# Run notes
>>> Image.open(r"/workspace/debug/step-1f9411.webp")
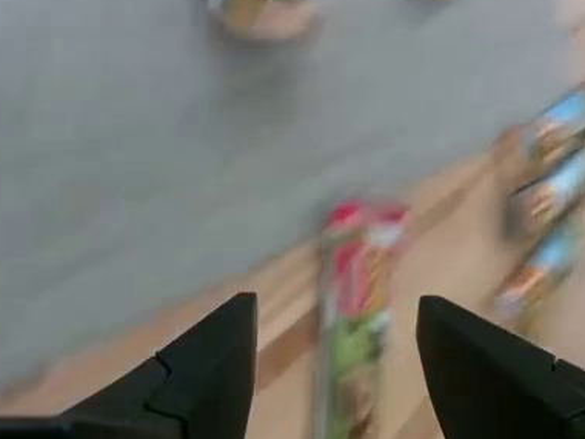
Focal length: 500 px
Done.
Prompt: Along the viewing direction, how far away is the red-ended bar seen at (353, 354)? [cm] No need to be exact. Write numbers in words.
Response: twenty-two centimetres

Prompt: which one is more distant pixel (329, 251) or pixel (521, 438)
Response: pixel (329, 251)

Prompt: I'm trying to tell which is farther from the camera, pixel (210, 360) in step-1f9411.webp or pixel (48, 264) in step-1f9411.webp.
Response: pixel (48, 264) in step-1f9411.webp

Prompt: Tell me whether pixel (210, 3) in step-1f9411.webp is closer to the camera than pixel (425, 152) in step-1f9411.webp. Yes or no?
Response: yes

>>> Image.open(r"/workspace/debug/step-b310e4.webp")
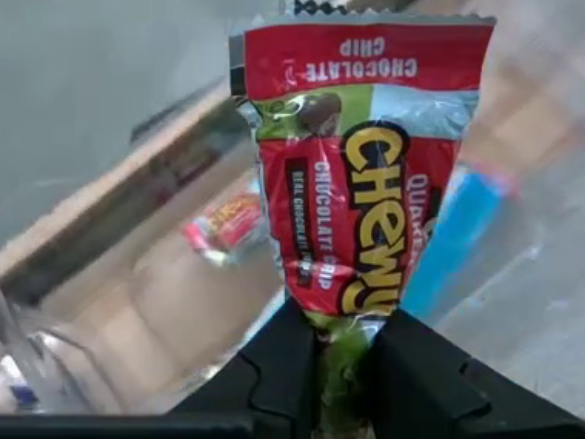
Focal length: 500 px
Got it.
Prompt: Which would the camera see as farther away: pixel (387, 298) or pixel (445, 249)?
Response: pixel (445, 249)

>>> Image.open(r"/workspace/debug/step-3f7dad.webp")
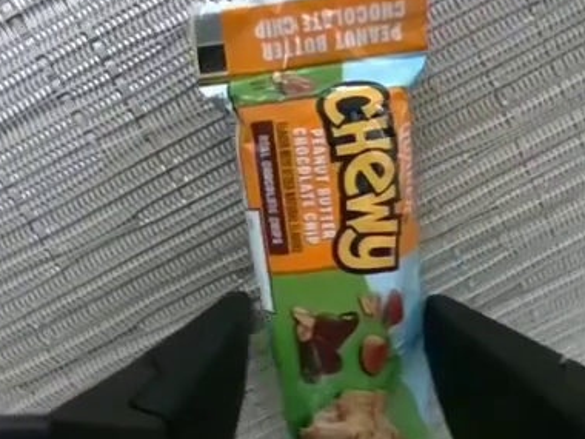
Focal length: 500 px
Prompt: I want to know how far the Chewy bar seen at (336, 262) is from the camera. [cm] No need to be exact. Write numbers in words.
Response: nine centimetres

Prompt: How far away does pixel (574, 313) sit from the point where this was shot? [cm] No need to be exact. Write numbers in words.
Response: eleven centimetres

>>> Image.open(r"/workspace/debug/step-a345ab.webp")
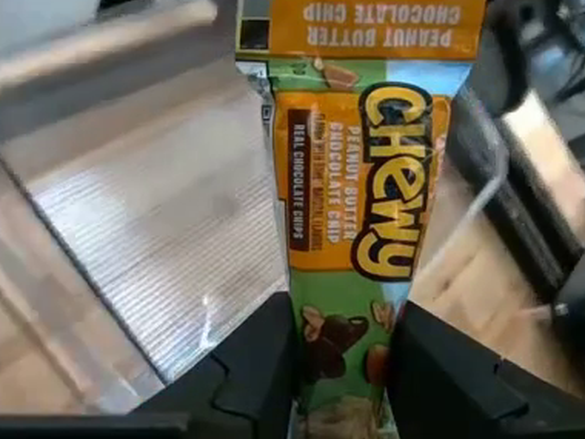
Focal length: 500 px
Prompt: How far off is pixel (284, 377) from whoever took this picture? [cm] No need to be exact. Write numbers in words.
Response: eight centimetres

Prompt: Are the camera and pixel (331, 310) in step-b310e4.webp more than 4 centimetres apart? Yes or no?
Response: yes

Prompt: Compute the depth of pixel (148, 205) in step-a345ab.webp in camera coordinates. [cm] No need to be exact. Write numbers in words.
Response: twenty-eight centimetres

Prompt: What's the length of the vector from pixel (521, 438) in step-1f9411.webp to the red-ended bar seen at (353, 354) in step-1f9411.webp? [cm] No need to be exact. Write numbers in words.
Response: sixteen centimetres

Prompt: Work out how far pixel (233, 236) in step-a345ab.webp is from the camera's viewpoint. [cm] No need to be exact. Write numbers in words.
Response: thirty-one centimetres

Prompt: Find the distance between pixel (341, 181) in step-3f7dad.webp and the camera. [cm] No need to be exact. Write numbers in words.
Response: nine centimetres

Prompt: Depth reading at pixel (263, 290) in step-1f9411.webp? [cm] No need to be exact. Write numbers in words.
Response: twenty-one centimetres

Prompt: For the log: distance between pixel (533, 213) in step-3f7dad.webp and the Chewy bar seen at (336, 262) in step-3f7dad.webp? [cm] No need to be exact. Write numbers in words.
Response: five centimetres

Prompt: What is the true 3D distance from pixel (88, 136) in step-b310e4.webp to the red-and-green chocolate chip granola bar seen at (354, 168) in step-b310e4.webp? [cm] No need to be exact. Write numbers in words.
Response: one hundred twenty-one centimetres

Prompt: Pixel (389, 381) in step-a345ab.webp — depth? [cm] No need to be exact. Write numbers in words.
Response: nine centimetres

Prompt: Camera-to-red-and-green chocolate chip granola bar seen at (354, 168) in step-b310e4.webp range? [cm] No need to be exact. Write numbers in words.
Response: eight centimetres

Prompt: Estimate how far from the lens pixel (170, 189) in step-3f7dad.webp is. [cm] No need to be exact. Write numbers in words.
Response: ten centimetres

